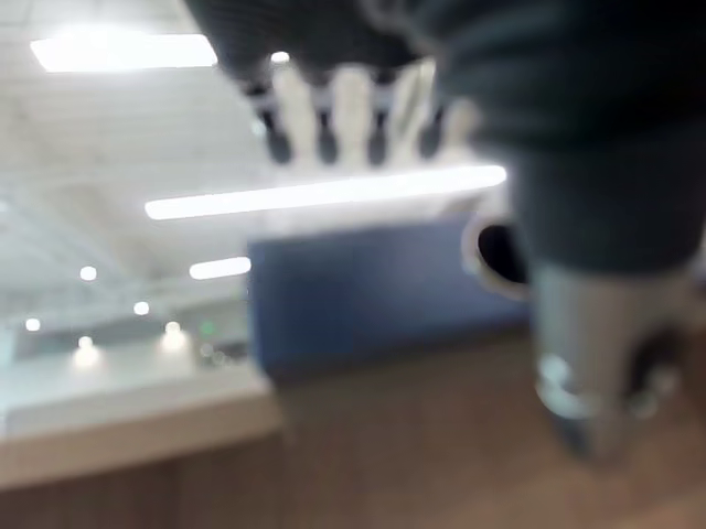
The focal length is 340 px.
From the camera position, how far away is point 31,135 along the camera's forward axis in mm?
1883

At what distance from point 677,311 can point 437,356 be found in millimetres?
47

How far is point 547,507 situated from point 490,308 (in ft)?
1.324

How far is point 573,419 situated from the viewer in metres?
0.082

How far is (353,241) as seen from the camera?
0.084 m

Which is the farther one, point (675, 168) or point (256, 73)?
point (256, 73)

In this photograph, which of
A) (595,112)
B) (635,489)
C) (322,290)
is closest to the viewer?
(595,112)

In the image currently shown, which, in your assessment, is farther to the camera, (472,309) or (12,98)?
(12,98)

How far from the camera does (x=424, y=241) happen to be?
8.8 cm

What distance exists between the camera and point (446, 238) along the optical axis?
0.089 metres

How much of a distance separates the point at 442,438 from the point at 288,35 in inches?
15.91

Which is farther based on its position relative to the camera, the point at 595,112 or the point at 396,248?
the point at 396,248

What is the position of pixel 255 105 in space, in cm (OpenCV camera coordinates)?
(-3.6, -6.1, 11.9)

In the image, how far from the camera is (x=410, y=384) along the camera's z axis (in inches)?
4.20

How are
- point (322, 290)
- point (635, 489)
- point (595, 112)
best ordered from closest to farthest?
point (595, 112), point (322, 290), point (635, 489)

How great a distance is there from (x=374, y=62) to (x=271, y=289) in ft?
0.209

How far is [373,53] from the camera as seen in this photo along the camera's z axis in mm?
87

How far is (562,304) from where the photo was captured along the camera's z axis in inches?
2.40

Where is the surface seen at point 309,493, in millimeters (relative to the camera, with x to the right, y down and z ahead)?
(-56, 227, 376)

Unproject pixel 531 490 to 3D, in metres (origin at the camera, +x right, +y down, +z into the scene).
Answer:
(0.182, 0.222, 0.371)

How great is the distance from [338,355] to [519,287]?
47 millimetres

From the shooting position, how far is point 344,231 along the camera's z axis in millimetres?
85
